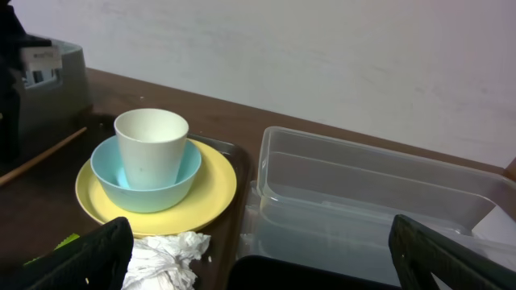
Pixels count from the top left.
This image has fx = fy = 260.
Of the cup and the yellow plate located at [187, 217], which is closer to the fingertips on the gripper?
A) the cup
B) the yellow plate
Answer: B
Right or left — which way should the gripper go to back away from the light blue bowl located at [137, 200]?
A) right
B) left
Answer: A
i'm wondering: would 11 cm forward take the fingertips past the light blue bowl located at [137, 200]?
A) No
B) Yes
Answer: A
